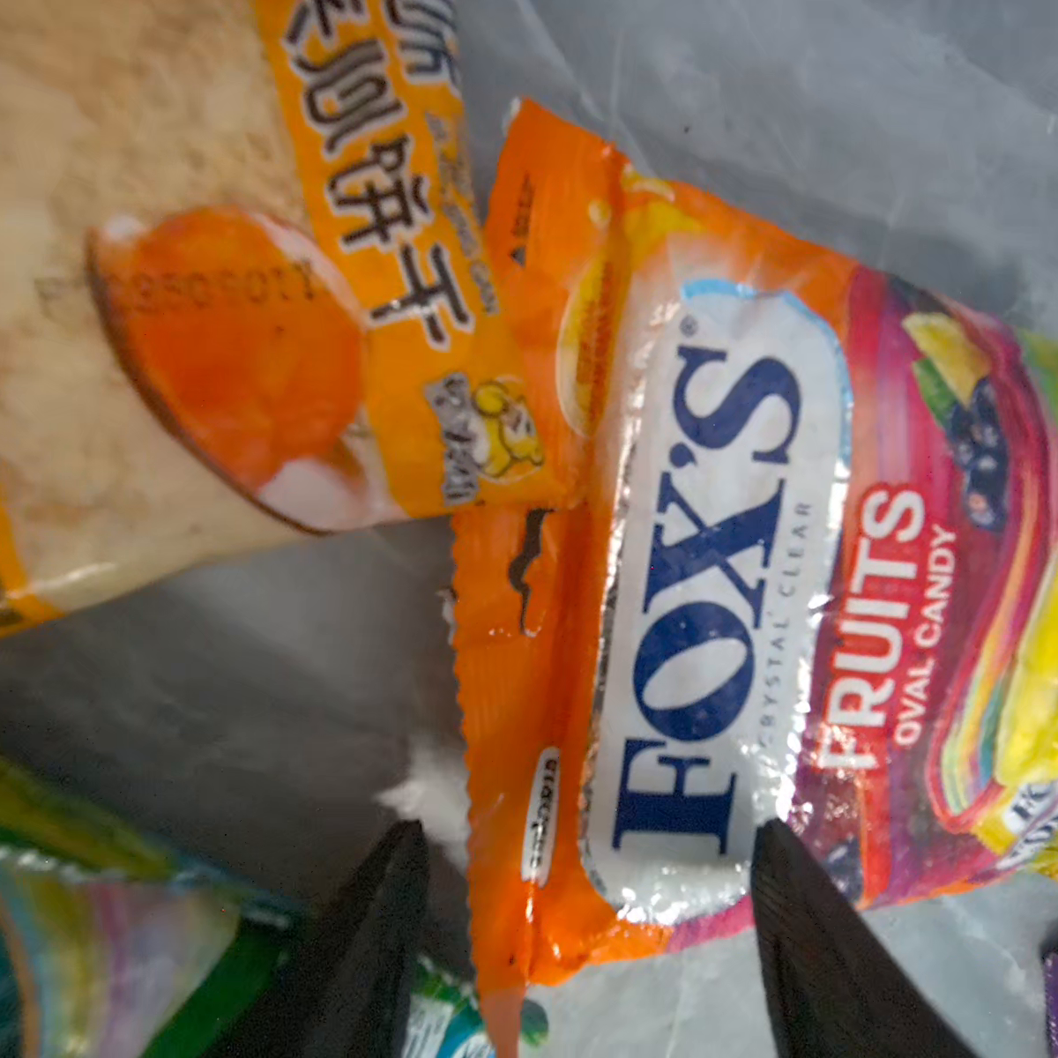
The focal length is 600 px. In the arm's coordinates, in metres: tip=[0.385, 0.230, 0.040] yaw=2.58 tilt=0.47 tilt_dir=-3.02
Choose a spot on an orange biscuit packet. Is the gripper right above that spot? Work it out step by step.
Orange biscuit packet: at (82, 367)
Where the gripper would land: (581, 852)
Error right in the image ≈ -0.055 m
Error up in the image ≈ 0.069 m
Image right, in the arm's axes = (cos(yaw), sin(yaw)) = (cos(2.58), sin(2.58)) = (-0.846, 0.533)
Image up, in the arm's axes = (-sin(yaw), cos(yaw)) = (-0.533, -0.846)
Move = error right · image right + error up · image up = -0.055 · (-0.846, 0.533) + 0.069 · (-0.533, -0.846) = (0.010, -0.088) m
Target = tip + move = (0.385, 0.230) + (0.010, -0.088) = (0.395, 0.142) m
Length of the move = √(0.010² + (-0.088)²) = 0.089 m
Lined up (within 0.02 m)? 0.089 ≥ 0.02, so no
